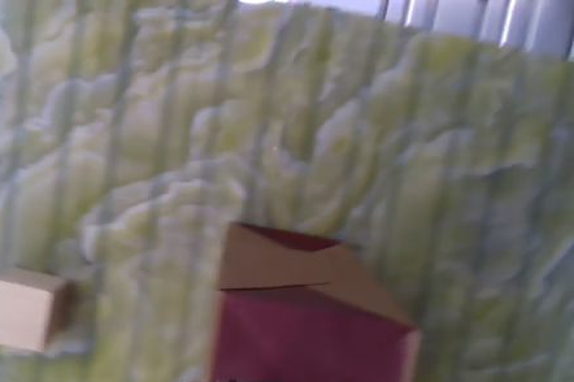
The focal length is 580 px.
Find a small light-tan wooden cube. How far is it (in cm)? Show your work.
Position in the image: (26, 294)
Opposite edges: (18, 347), (29, 272)
Span in the image = √((29 − 18)² + (347 − 272)²) = 76 px
Actual span ≈ 6.0 cm
Distance from the camera = focal length × actual span ÷ span in the image = 580 × 6.0 ÷ 76 = 45.8 cm
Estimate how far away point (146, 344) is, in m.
0.514
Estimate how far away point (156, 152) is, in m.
0.492
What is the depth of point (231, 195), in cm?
49.6
